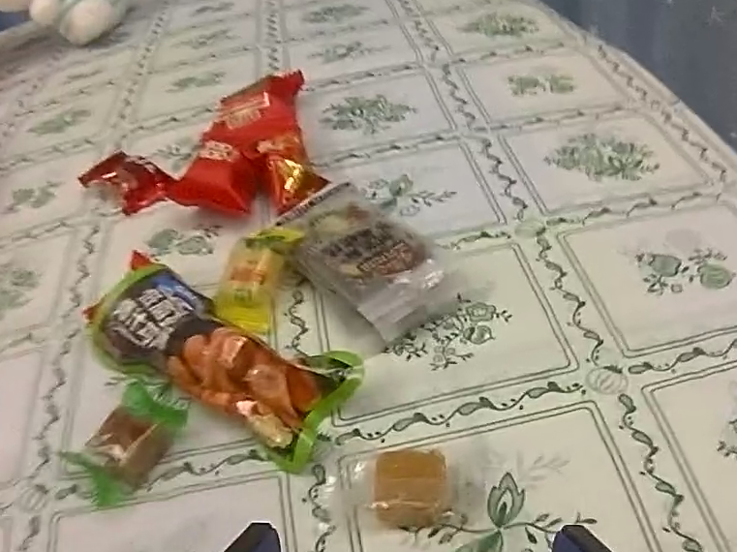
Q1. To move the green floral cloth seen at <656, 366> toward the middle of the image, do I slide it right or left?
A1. left

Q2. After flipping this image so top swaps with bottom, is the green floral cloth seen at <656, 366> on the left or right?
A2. right

